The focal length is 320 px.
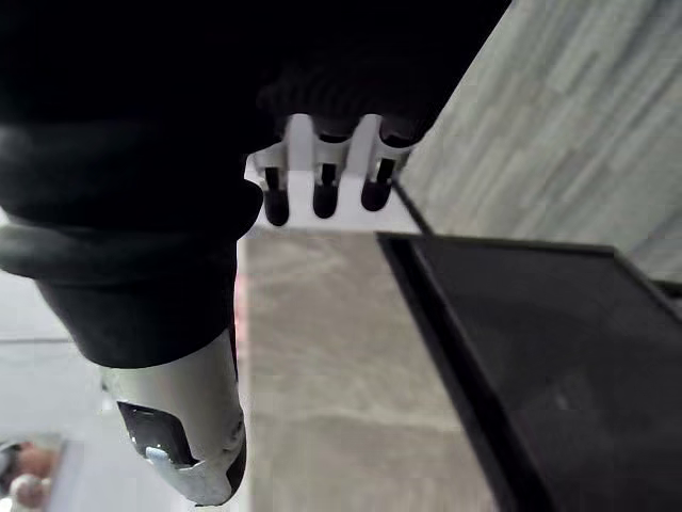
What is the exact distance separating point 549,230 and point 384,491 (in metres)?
0.840

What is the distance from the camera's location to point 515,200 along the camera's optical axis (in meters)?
0.919

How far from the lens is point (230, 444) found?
87 millimetres

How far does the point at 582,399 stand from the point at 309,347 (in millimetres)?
248

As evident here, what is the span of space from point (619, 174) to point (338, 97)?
0.838 m

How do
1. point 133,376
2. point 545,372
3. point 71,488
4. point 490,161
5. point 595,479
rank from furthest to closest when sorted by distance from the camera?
point 490,161, point 71,488, point 545,372, point 595,479, point 133,376

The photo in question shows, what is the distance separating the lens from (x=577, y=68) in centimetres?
73.0

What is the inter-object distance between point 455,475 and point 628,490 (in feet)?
0.466

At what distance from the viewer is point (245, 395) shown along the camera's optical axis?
238 millimetres

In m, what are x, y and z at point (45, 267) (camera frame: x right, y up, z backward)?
(-0.041, 0.000, -0.047)

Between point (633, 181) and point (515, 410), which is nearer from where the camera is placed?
point (515, 410)

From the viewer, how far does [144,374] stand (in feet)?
0.210

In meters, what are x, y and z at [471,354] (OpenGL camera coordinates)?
(0.129, -0.082, -0.300)

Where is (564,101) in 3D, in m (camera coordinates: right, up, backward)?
(0.549, 0.389, -0.766)

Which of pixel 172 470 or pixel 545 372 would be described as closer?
pixel 172 470

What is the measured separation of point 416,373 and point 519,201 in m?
0.824

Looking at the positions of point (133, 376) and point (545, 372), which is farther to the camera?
point (545, 372)

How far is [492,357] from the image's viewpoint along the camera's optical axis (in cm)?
30.2

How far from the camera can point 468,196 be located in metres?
1.108

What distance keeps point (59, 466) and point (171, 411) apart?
2.404 ft

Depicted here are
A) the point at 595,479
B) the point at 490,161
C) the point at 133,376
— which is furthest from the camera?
the point at 490,161

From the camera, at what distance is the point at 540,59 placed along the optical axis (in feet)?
2.677

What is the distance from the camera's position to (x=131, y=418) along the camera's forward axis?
7.1 centimetres
